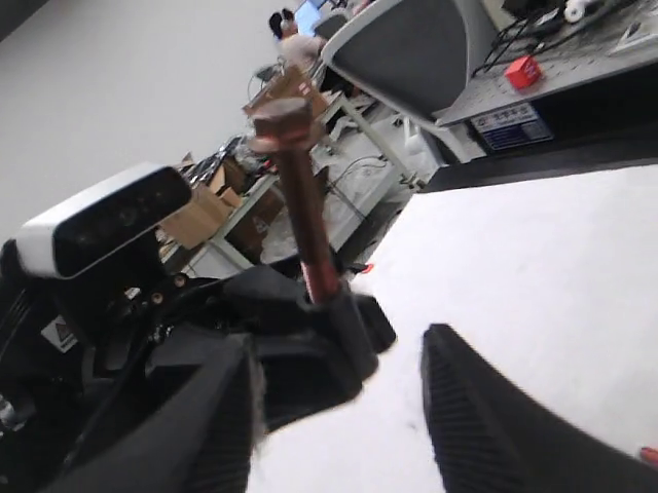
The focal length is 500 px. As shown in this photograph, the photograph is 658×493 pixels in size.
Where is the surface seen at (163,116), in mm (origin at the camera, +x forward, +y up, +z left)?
(3878, 830, 1298)

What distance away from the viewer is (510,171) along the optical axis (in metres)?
0.742

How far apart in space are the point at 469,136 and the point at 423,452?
0.588m

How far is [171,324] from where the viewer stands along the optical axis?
23.6 centimetres

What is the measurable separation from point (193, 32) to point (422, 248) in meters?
3.692

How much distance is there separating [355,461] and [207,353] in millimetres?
350

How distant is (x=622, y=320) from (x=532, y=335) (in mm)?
79

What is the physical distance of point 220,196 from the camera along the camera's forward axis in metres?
2.603

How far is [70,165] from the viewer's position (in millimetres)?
3680

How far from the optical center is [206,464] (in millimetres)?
87

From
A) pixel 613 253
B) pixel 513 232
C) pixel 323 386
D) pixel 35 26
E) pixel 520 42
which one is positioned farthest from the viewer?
pixel 35 26

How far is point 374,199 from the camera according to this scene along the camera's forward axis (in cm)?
285.6

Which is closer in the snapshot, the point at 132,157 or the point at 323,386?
the point at 323,386

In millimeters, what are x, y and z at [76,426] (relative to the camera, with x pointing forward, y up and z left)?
(210, -83, 106)

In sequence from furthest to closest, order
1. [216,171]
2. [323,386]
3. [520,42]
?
[216,171] → [520,42] → [323,386]

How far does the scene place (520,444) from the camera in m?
0.075

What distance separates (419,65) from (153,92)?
301.8 cm

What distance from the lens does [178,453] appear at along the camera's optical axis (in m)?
0.075

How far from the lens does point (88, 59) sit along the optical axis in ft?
12.013

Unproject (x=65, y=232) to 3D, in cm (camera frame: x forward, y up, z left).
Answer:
(22.1, -0.3, 11.6)

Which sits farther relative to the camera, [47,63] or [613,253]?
[47,63]

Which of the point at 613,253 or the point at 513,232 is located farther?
the point at 513,232

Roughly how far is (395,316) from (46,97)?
12.317ft
